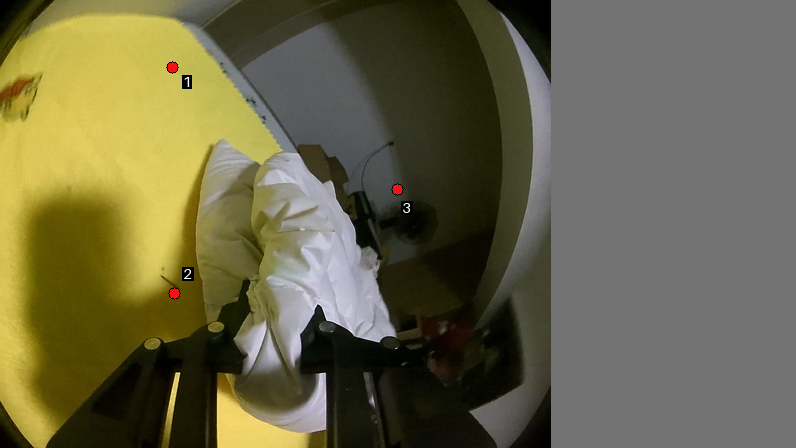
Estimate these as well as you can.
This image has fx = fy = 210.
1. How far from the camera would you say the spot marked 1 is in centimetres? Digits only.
18.0
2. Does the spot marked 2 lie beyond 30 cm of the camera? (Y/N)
N.
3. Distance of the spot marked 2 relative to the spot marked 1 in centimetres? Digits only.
25.4
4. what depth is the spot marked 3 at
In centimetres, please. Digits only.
179.5
